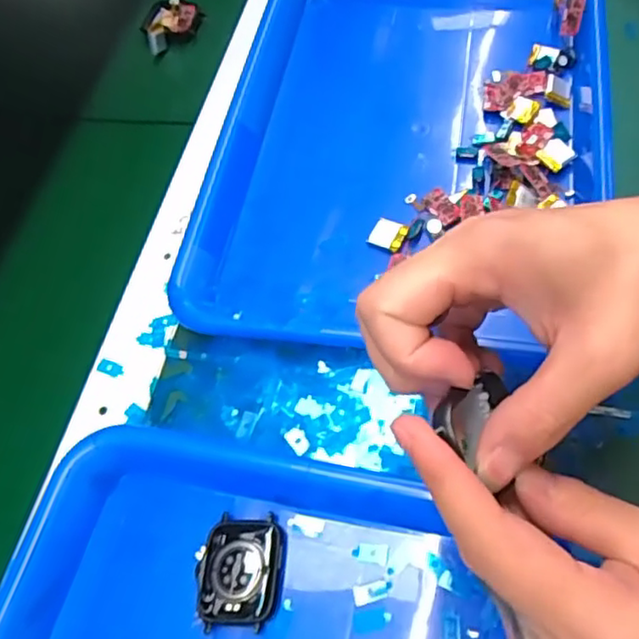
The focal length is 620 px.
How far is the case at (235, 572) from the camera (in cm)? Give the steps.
Edges: (241, 519), (241, 626)
Actual span ~ 5.1 cm
Span in the image = 626 - 519 = 107 px
Distance from the camera = focal length * actual span / span in the image = 620 * 5.1 / 107 = 29.6 cm
